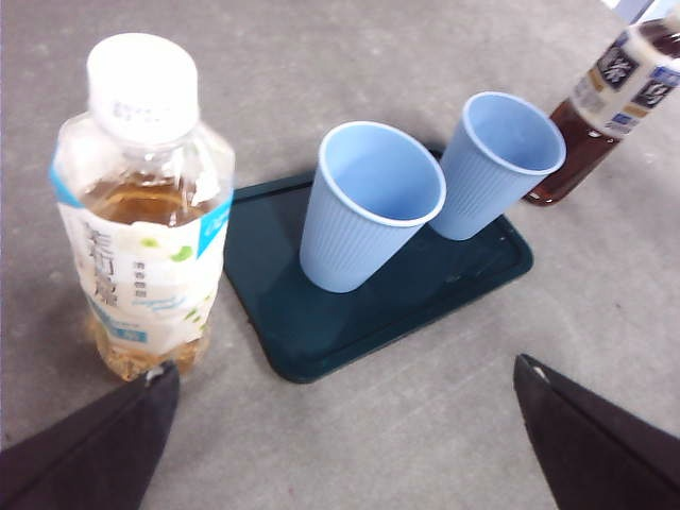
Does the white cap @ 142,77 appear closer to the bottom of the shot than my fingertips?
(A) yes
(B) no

B

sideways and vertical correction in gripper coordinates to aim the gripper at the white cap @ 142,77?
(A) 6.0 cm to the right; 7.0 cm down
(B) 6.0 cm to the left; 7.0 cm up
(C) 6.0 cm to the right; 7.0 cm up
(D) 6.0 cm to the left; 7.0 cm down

B

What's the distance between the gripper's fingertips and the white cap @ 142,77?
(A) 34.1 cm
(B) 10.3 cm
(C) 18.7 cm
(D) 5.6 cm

B

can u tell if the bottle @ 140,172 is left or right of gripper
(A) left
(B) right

A

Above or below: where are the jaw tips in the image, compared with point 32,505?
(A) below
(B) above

B

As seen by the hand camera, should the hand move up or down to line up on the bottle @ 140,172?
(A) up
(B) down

A

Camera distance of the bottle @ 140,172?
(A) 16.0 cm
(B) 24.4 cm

A

